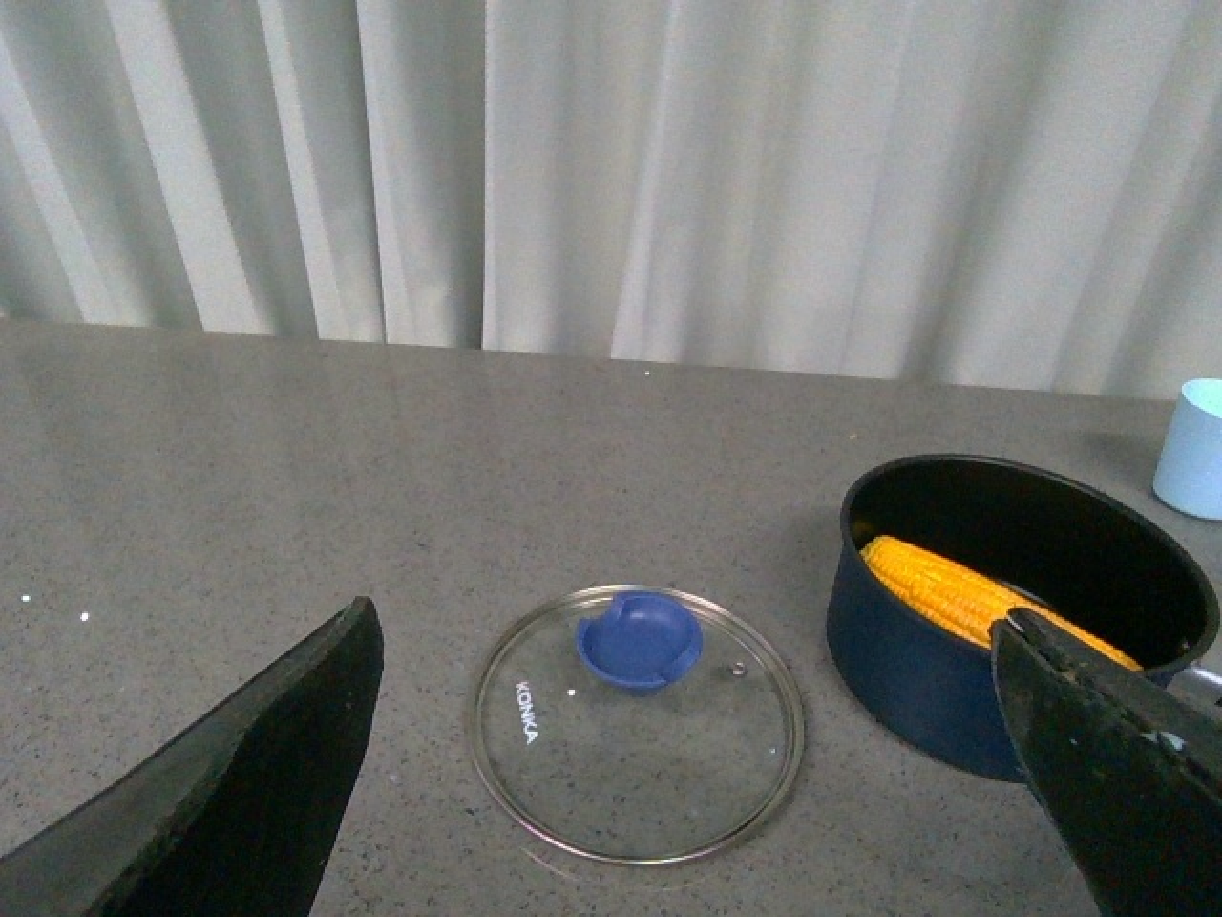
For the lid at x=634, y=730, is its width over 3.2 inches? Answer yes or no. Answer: Yes
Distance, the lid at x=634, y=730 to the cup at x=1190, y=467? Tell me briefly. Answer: Roughly 17.8 inches in a straight line.
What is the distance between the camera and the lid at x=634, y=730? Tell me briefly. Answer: It's about 14.9 inches away.
